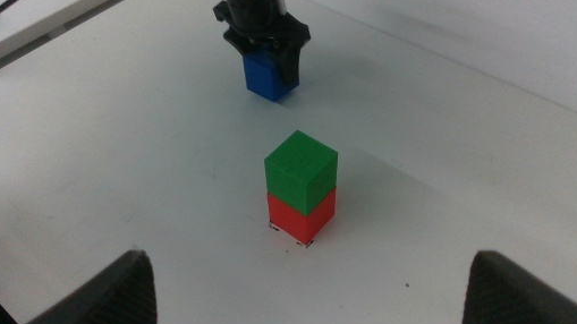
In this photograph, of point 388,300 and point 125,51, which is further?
point 125,51

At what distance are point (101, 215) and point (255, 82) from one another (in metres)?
0.257

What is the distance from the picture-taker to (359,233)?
0.531m

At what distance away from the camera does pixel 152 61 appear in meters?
0.724

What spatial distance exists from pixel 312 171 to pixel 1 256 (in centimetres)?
32.7

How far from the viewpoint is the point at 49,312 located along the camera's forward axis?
0.289 feet

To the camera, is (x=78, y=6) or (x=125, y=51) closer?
(x=125, y=51)

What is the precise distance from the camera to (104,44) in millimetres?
751

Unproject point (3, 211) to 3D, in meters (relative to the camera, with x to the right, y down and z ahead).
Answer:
(-0.308, 0.053, 0.550)

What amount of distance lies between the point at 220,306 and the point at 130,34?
0.473 meters

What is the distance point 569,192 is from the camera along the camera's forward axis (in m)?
0.572

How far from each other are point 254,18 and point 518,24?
328mm

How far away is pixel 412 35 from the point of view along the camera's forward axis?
29.55 inches

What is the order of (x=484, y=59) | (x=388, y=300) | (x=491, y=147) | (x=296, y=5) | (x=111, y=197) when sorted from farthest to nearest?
1. (x=296, y=5)
2. (x=484, y=59)
3. (x=491, y=147)
4. (x=111, y=197)
5. (x=388, y=300)

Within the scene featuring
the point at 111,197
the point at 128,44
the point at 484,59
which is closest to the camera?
the point at 111,197

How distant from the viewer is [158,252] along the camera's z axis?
0.515 metres

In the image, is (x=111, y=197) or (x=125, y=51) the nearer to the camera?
(x=111, y=197)

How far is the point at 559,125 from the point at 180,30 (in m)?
0.538

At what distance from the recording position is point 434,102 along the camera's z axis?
2.196ft

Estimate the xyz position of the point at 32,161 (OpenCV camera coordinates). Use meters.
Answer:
(-0.302, -0.001, 0.599)

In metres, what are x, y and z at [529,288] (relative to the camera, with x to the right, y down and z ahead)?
(0.045, 0.023, 0.097)

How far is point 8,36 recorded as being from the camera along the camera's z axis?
2.492ft

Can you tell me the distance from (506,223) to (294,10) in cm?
46.5
